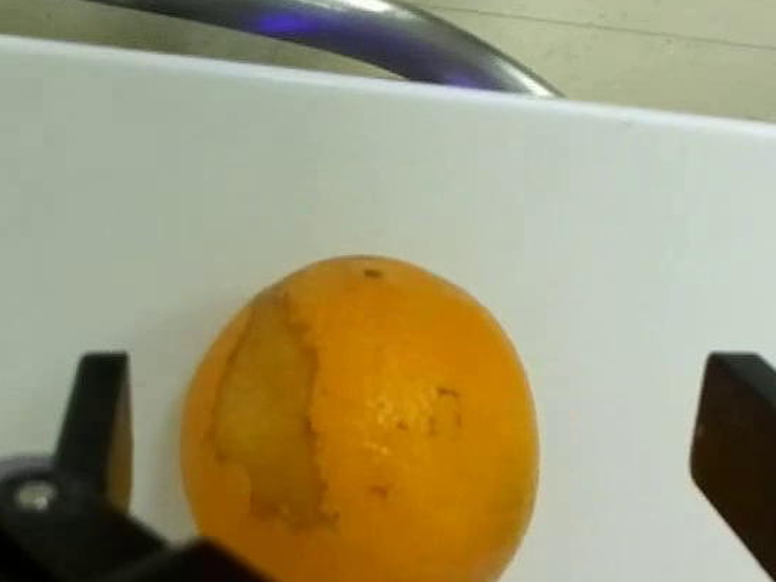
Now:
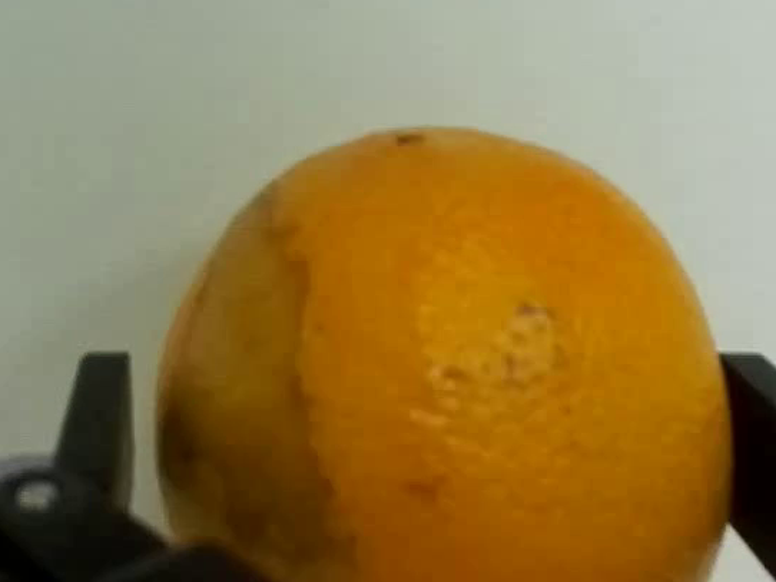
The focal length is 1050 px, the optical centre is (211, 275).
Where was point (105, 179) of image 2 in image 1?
[121, 252]
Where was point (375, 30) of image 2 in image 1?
[312, 166]
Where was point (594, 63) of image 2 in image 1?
[456, 198]
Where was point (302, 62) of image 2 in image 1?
[261, 184]
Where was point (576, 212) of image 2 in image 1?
[415, 322]
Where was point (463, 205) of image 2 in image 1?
[348, 315]
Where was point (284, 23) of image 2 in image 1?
[250, 157]
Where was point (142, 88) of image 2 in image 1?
[151, 193]
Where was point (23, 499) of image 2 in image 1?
on the gripper
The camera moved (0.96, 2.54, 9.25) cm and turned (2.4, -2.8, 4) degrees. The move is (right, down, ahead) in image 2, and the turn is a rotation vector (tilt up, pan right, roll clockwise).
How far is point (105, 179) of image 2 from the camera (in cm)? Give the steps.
In image 1: (121, 252)
Lens distortion: small
Corrected for the turn = (121, 252) rotated by (-2.4, 2.8, -4) degrees = (173, 300)
Parallax in y = 300 - 179 = 121 px
Pixels from centre = 300 - 275 = 25 px
Depth = (focal length * move down - pixels from centre * move ahead) / parallax = (1050 * 2.54 - 25 * 9.25) / 121 = (2667 - 231.25) / 121 = 2435.75 / 121 = 20.1 cm
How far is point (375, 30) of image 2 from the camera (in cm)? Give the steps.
In image 1: (312, 166)
Lens distortion: small
Corrected for the turn = (312, 166) rotated by (-2.4, 2.8, -4) degrees = (357, 201)
Parallax in y = 201 - 30 = 171 px
Pixels from centre = 201 - 275 = -74 px
Depth = (focal length * move down - pixels from centre * move ahead) / parallax = (1050 * 2.54 - (-74) * 9.25) / 171 = (2667 - (-684.5)) / 171 = 3351.5 / 171 = 19.6 cm
